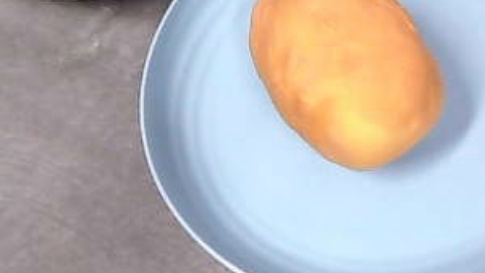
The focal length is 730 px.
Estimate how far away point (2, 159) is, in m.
0.367
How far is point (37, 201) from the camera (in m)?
0.352
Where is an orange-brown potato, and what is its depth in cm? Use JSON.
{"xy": [348, 71], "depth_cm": 26.5}
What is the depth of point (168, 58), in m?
0.338
